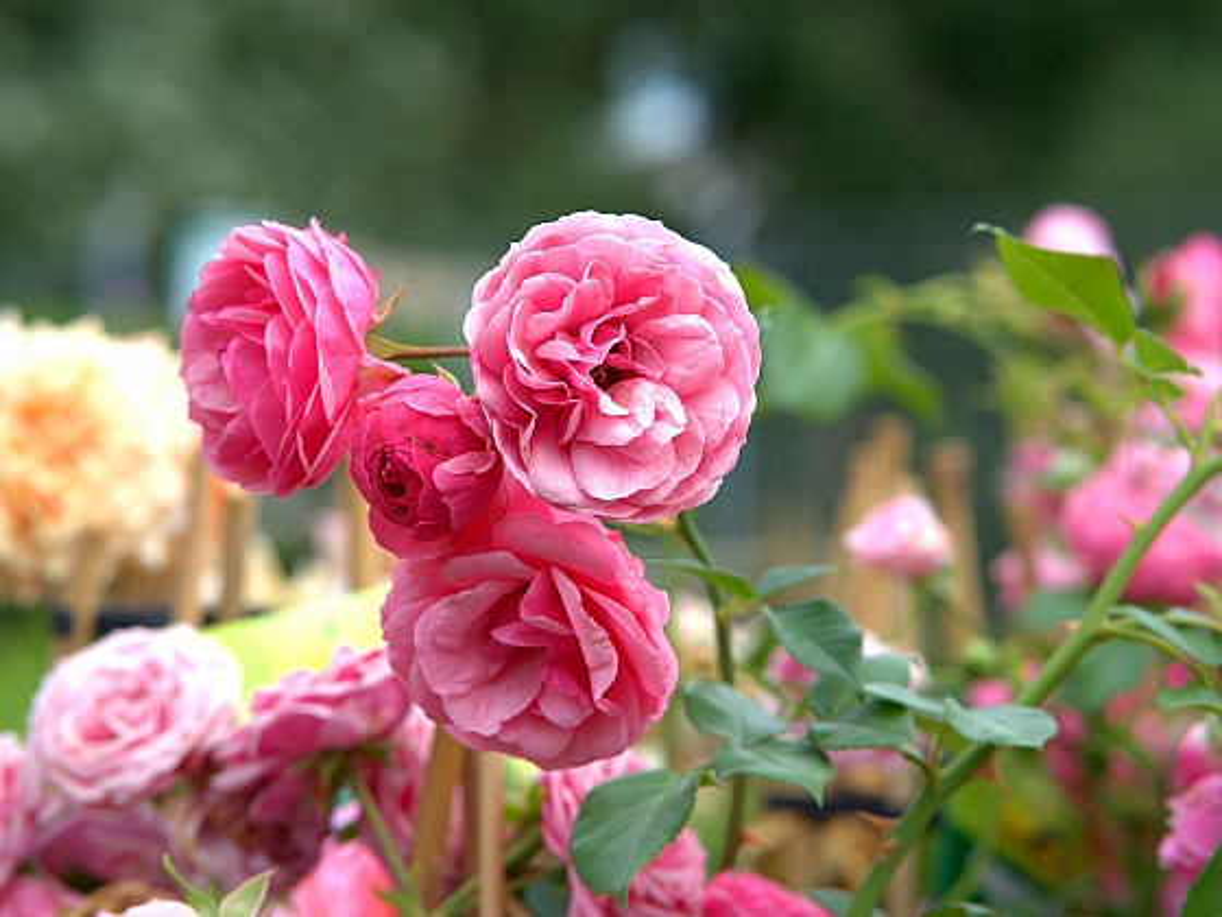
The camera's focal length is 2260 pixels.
The green leaf @ (1070, 284) is further than the rose cluster @ (494, 457) by how much?
Answer: 8.4 centimetres
The surface at (186, 749) is further than the surface at (483, 623) by how much?
Answer: 11.1 centimetres
The green stem @ (727, 675) is further than the surface at (603, 247) by how much?
Answer: 9.1 centimetres
distance the green stem @ (727, 675) and the green leaf @ (1070, 284)
Answer: 12.0 centimetres
Any idea how far the rose cluster @ (494, 457) is from the surface at (186, 749)?
Answer: 17.1 centimetres
